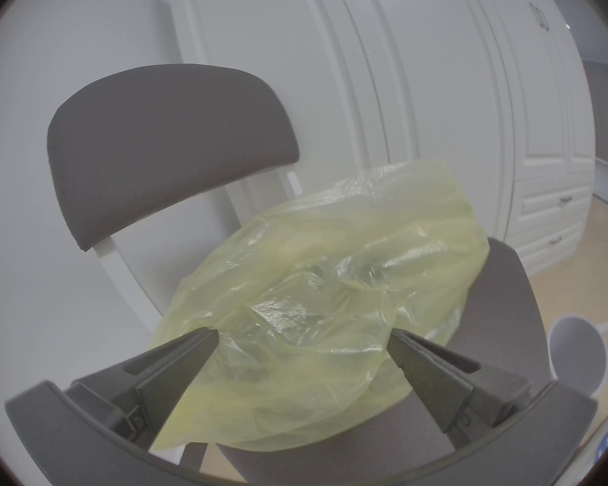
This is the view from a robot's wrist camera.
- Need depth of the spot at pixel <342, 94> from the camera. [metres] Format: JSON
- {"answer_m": 0.315}
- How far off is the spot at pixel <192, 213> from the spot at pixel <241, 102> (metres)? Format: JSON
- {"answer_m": 0.410}
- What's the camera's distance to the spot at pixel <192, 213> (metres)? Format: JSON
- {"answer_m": 0.537}
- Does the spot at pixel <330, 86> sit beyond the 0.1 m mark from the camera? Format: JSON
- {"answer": true}
